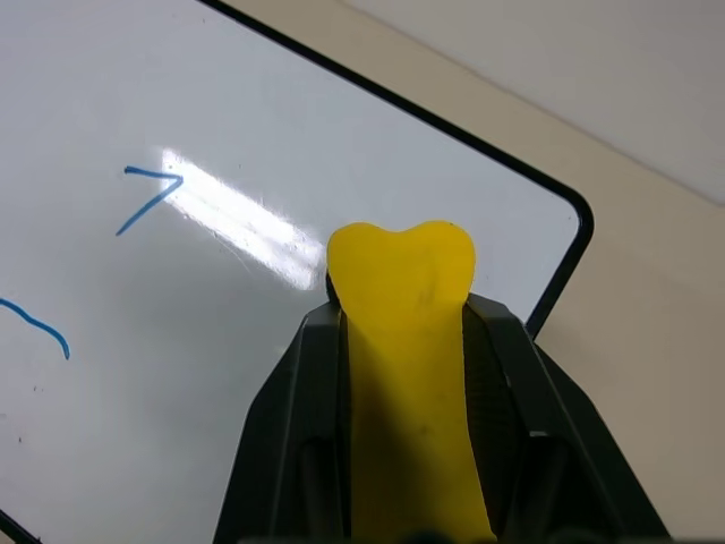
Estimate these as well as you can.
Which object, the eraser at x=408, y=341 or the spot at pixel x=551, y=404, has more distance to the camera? The eraser at x=408, y=341.
